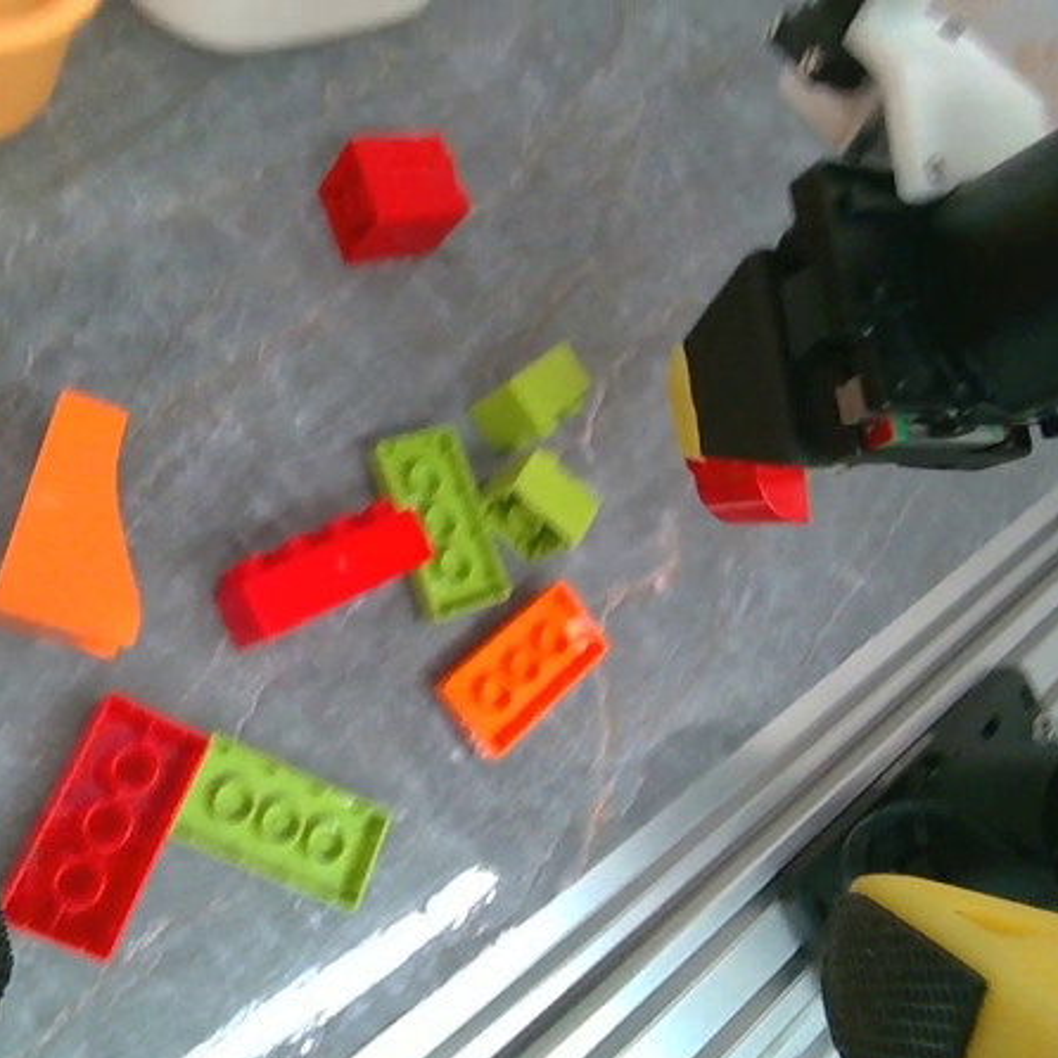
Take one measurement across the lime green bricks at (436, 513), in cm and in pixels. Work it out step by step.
True size ≈ 6.7 cm
Edges: (410, 433), (470, 613)
Size in pixels = √((470 - 410)² + (613 - 433)²) = 190 px
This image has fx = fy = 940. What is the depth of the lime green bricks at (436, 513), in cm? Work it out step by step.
Depth = focal length · true size / size in pixels = 940 · 6.7 / 190 = 33.1 cm
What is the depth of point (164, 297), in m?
0.31
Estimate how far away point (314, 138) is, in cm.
34.8
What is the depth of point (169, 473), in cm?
29.8
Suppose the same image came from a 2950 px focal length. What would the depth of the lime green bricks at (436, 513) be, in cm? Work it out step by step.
Depth = focal length · true size / size in pixels = 2950 · 6.7 / 190 = 104.0 cm
